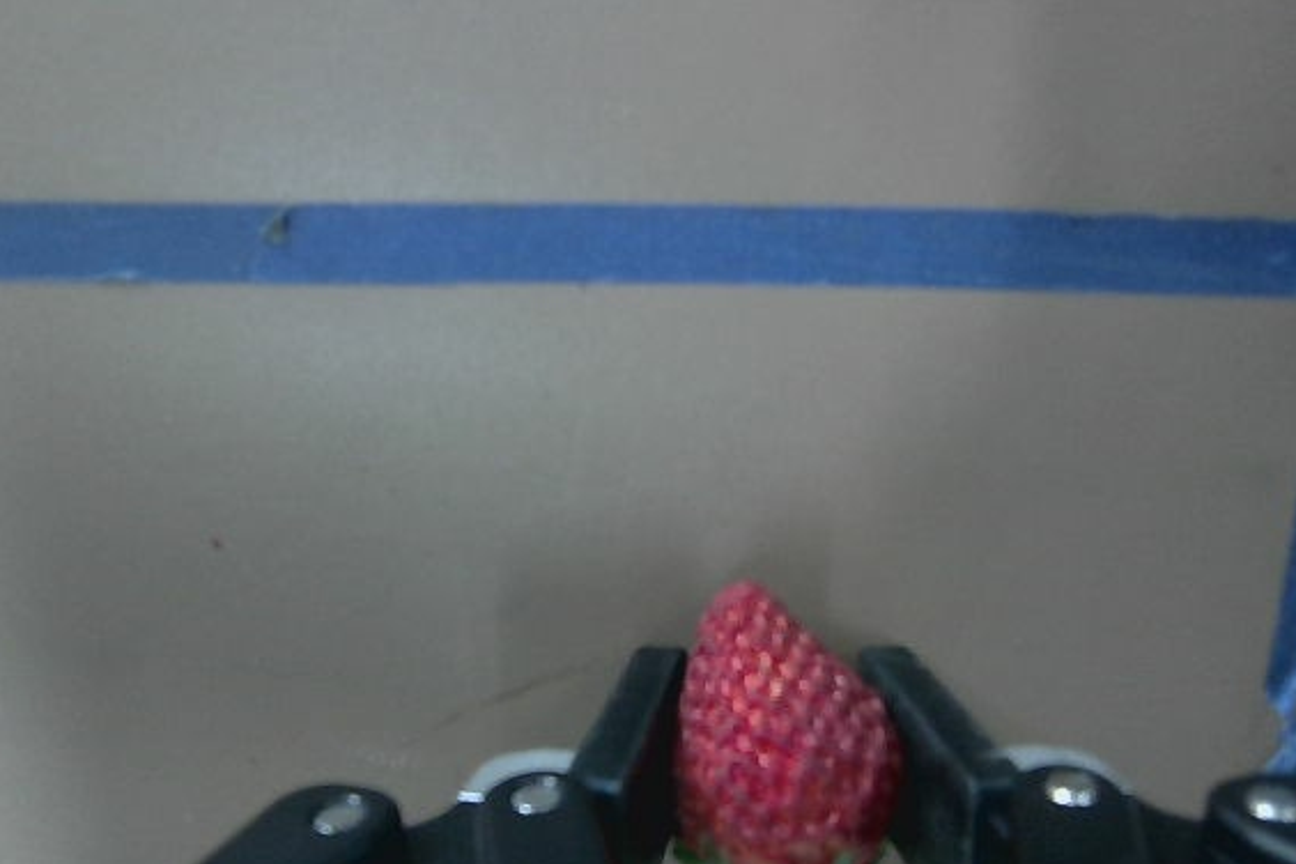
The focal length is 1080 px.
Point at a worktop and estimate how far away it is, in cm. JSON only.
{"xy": [403, 502], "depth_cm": 14.4}
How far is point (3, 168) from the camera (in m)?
0.133
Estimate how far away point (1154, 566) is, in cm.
14.6
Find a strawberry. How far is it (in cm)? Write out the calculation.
Pixel: (787, 734)
Opposite edges: (679, 742), (902, 752)
Apparent size = √((902 - 679)² + (752 - 742)²) = 223 px
Physical size ≈ 2.7 cm
Depth = focal length × physical size / apparent size = 1080 × 2.7 / 223 = 13.1 cm
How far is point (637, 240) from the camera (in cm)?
13.6
